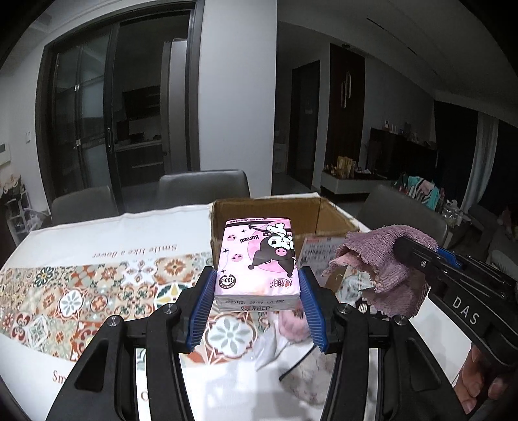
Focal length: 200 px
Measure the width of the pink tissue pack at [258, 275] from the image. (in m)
About 0.049 meters.

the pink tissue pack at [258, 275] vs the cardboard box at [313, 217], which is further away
The cardboard box is the more distant one.

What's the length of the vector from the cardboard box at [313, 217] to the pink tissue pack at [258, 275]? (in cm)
Looks like 34.3 centimeters.

